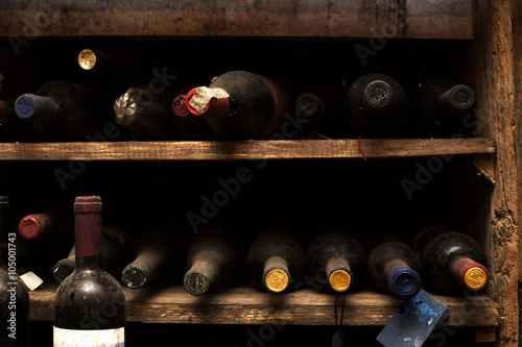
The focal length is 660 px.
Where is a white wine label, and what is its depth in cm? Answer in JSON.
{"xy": [89, 338], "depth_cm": 68.0}
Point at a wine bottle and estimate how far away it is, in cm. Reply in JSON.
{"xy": [89, 289], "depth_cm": 70.1}
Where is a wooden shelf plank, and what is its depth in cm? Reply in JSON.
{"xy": [271, 307], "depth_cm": 80.7}
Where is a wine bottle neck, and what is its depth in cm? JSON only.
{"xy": [34, 106], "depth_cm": 79.5}
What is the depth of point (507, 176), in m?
0.813
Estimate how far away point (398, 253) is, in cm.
84.3
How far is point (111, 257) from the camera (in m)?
0.888
